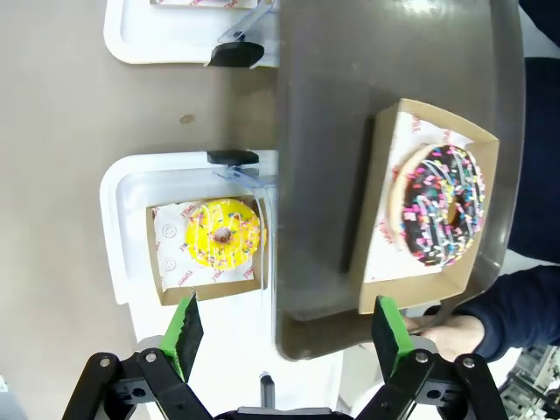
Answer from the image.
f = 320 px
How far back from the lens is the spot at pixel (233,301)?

Roughly 0.443 meters.

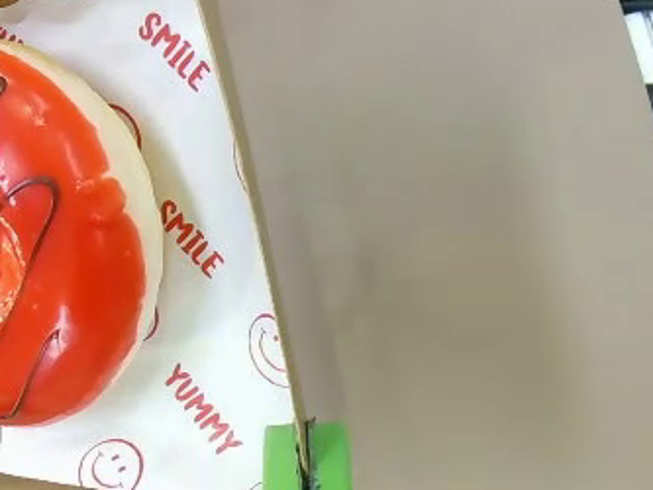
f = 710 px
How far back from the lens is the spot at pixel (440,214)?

Roughly 0.411 meters.

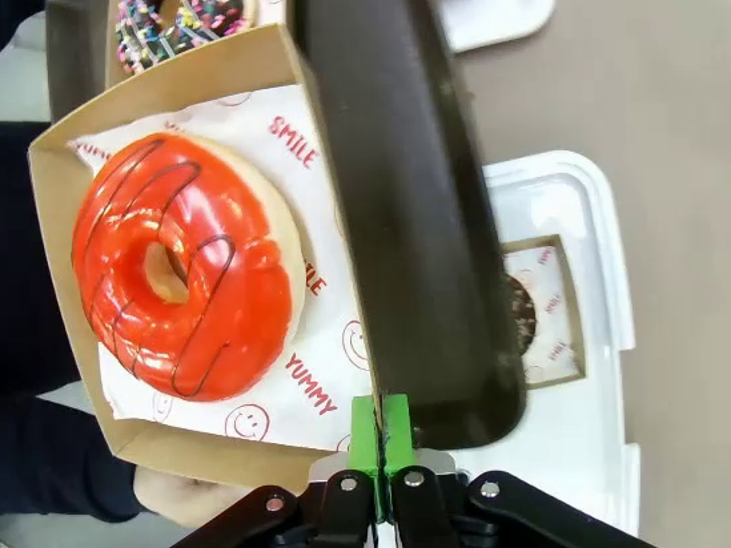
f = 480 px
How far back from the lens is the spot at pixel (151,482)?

Roughly 0.285 meters.

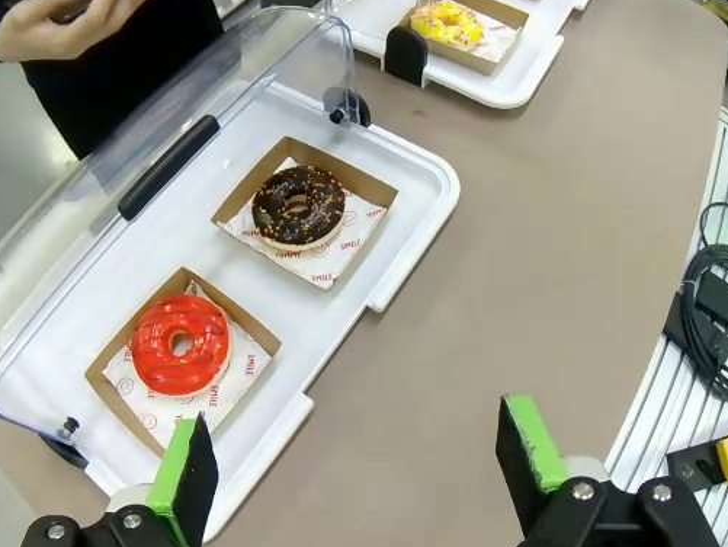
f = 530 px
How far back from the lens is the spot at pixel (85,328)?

Roughly 0.484 meters.

